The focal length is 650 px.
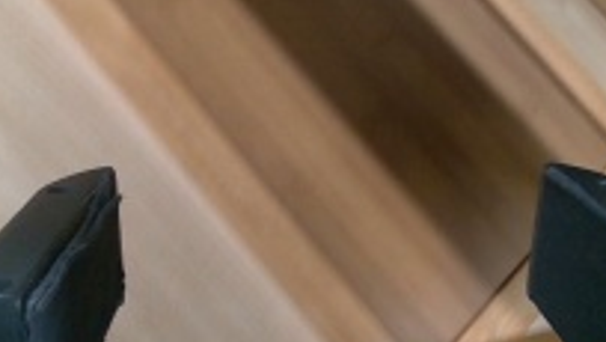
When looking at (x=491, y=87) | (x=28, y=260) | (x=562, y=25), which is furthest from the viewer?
(x=562, y=25)

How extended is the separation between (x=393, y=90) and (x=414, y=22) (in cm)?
4.7

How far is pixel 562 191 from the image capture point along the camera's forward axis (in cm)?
9.2

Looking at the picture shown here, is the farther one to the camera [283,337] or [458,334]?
[458,334]

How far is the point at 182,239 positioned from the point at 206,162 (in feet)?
0.116

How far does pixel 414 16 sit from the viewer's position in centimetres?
34.7

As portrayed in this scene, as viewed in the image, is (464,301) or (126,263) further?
(464,301)

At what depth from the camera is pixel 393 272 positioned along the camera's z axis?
0.941 ft

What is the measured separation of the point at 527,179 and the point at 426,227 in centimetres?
6.9

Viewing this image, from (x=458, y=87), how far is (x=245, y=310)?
165 mm

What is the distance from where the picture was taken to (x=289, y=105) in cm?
29.9

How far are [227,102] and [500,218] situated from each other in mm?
143

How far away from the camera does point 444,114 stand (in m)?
0.329

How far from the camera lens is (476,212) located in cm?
31.4

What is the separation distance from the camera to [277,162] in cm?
28.6

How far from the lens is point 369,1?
33.9 cm

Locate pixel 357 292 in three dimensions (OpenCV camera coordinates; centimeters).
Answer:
(2.3, 5.2, 27.7)

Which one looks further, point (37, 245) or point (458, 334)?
point (458, 334)

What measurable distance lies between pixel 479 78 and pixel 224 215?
16.3cm

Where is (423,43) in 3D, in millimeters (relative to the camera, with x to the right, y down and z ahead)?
(63, -67, 342)

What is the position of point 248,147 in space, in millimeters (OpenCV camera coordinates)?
(-24, -11, 284)

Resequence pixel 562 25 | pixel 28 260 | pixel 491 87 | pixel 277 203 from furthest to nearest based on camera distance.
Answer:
pixel 562 25 → pixel 491 87 → pixel 277 203 → pixel 28 260

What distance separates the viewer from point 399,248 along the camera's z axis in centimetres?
29.2
